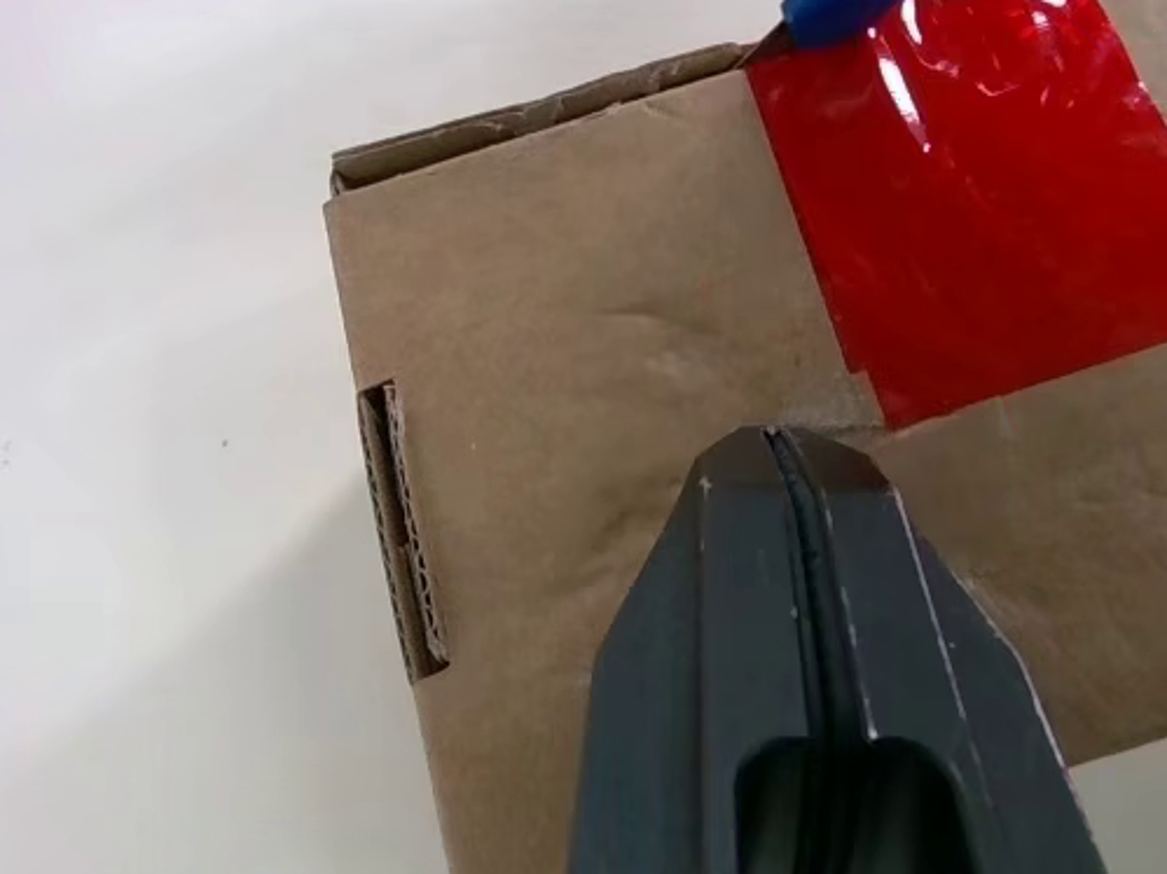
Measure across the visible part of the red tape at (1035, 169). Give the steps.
True size ≈ 4.7 cm
Edge pixels: (807, 248), (1163, 126)
Size in the image = √((1163 - 807)² + (248 - 126)²) = 376 px
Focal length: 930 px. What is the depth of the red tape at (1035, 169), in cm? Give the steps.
Distance from the camera = focal length · true size / size in the image = 930 · 4.7 / 376 = 11.6 cm
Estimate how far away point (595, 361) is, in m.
0.106
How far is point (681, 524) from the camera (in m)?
0.075
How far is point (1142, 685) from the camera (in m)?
0.093
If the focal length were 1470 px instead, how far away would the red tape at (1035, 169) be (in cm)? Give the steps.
Distance from the camera = focal length · true size / size in the image = 1470 · 4.7 / 376 = 18.4 cm
